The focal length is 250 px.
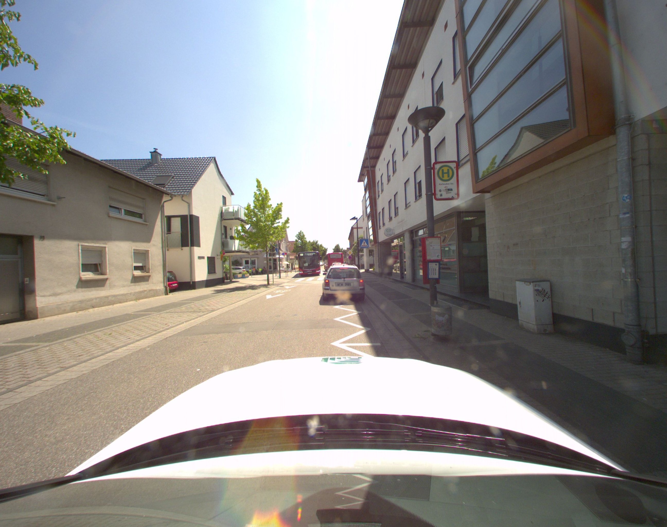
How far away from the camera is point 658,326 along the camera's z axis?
3.33 meters

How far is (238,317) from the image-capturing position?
760 cm

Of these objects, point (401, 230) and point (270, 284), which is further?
point (270, 284)

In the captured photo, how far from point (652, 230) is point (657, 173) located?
2.47ft

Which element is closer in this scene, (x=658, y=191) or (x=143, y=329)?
(x=658, y=191)

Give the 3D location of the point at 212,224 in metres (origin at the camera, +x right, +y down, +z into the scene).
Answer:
(-10.59, -3.17, 21.10)

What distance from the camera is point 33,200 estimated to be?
8.25m

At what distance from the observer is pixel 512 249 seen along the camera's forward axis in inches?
225

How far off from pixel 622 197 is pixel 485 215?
10.9 feet

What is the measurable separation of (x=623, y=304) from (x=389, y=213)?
15.7 meters

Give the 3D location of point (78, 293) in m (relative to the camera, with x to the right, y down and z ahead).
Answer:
(-10.08, 1.21, 9.71)

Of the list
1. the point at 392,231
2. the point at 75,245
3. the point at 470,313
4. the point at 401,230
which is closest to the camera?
the point at 470,313

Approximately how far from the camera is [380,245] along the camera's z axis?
917 inches

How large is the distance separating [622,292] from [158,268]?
58.5 ft

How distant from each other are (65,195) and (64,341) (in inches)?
268

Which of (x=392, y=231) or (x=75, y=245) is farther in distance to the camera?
(x=392, y=231)

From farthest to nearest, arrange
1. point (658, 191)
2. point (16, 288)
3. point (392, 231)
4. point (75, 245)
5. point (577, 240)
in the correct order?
1. point (392, 231)
2. point (75, 245)
3. point (16, 288)
4. point (577, 240)
5. point (658, 191)

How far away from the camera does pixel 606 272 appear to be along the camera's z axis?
3.76 meters

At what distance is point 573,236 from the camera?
4.23 metres

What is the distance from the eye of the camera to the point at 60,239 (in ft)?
30.0

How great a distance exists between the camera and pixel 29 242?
830 cm

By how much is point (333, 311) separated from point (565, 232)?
229 inches

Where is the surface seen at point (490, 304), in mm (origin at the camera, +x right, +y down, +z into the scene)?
(4050, 1103, 6635)
